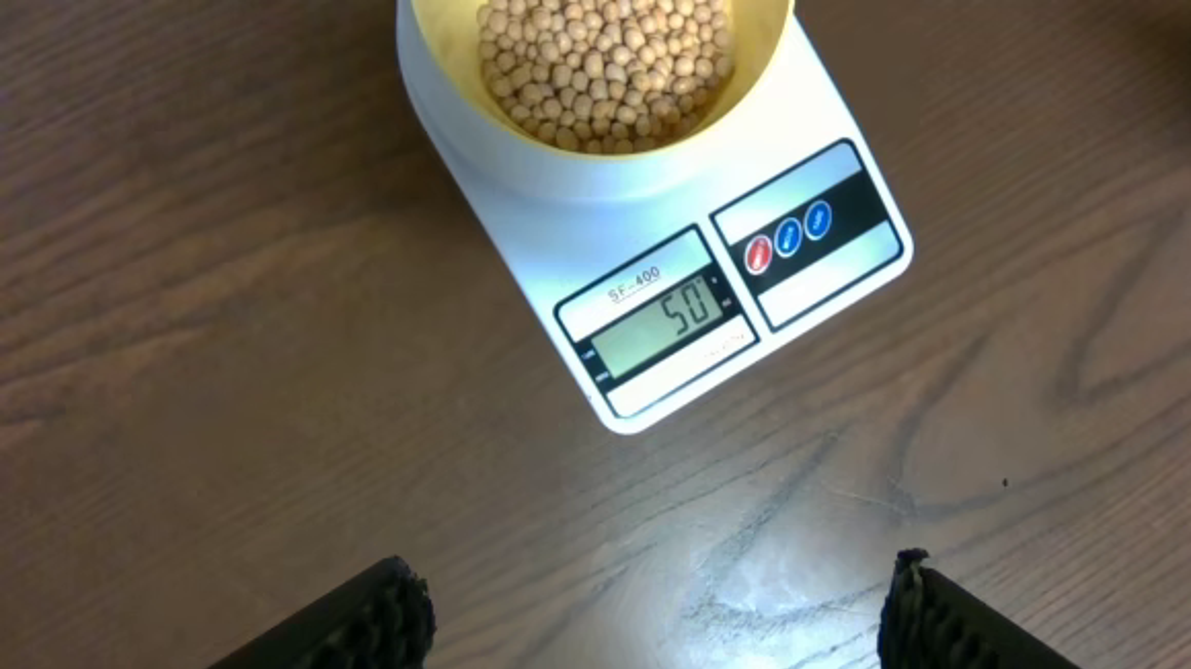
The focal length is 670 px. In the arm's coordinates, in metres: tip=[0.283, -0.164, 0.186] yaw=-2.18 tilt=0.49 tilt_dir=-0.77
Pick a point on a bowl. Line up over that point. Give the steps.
Bowl: pixel (764, 56)
Where the gripper would land: (621, 459)
Gap right in the image ~ 0.043 m
Gap up in the image ~ 0.137 m
Image right, in the arm's axes = (cos(yaw), sin(yaw)) = (cos(-2.18), sin(-2.18)) = (-0.572, -0.820)
Image up, in the arm's axes = (-sin(yaw), cos(yaw)) = (0.820, -0.572)
Move = gap right * image right + gap up * image up = 0.043 * (-0.572, -0.820) + 0.137 * (0.820, -0.572) = (0.088, -0.114) m
Target = tip + move = (0.283, -0.164) + (0.088, -0.114) = (0.371, -0.278) m
Length of the move = sqrt(0.088**2 + (-0.114)**2) = 0.144 m
Lined up before the move (within 0.02 m)? 0.144 >= 0.02, so no
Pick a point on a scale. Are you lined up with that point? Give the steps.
Scale: pixel (826, 124)
Where the gripper would land: (621, 459)
Gap right in the image ~ 0.082 m
Gap up in the image ~ 0.139 m
Image right, in the arm's axes = (cos(yaw), sin(yaw)) = (cos(-2.18), sin(-2.18)) = (-0.572, -0.820)
Image up, in the arm's axes = (-sin(yaw), cos(yaw)) = (0.820, -0.572)
Move = gap right * image right + gap up * image up = 0.082 * (-0.572, -0.820) + 0.139 * (0.820, -0.572) = (0.067, -0.147) m
Target = tip + move = (0.283, -0.164) + (0.067, -0.147) = (0.350, -0.311) m
Length of the move = sqrt(0.067**2 + (-0.147)**2) = 0.162 m
Lined up (within 0.02 m)? 0.162 >= 0.02, so no
